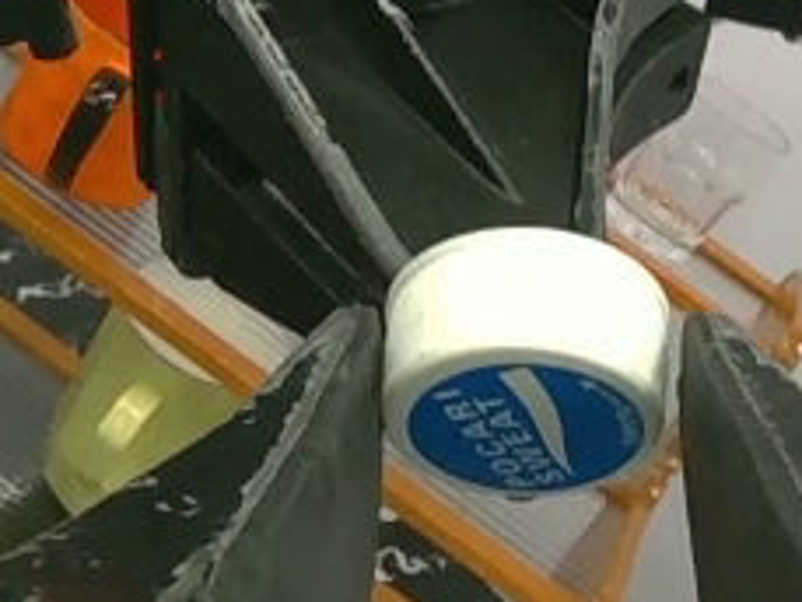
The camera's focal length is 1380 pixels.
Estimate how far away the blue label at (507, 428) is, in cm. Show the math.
Real size ≈ 2.4 cm
Opposite edges: (408, 428), (642, 428)
Apparent size = 642 - 408 = 234 px
Depth = focal length × real size / apparent size = 1380 × 2.4 / 234 = 14.2 cm
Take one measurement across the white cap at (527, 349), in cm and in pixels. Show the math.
Real size ≈ 2.8 cm
Opposite edges: (527, 229), (527, 491)
Apparent size = 491 - 229 = 262 px
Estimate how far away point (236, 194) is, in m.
0.199
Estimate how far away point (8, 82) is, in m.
0.676
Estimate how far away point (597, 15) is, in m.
0.202
